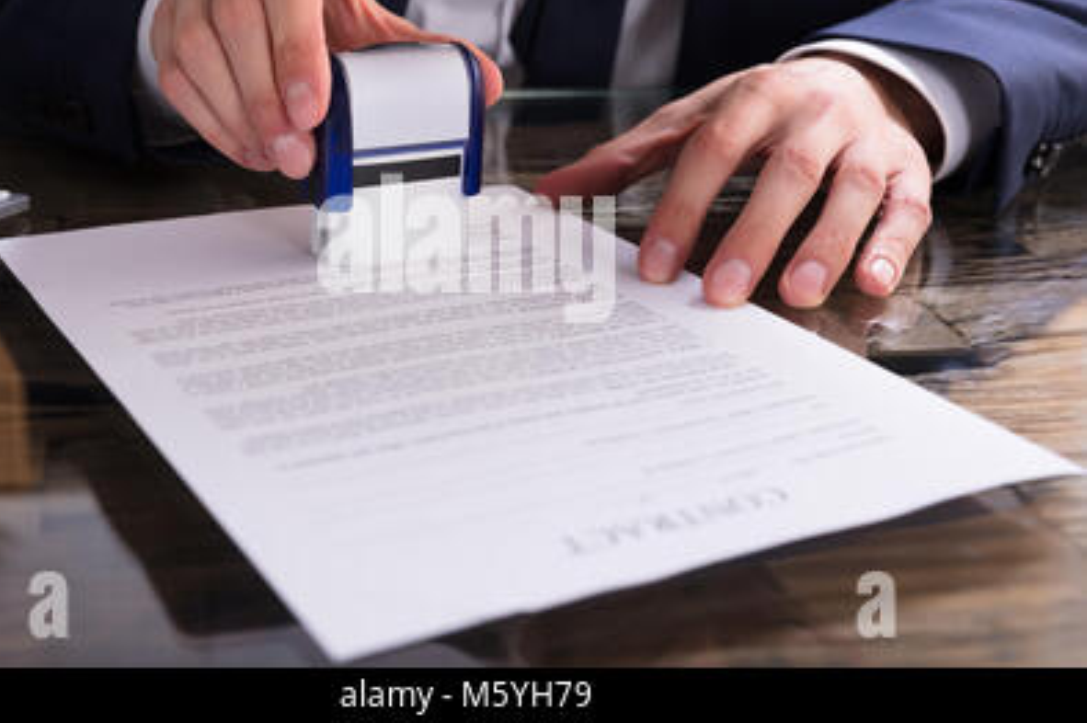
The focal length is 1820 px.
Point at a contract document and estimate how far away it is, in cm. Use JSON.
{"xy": [492, 423], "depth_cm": 55.0}
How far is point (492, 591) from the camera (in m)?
0.479
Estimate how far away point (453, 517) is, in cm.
50.4
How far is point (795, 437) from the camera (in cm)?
55.0
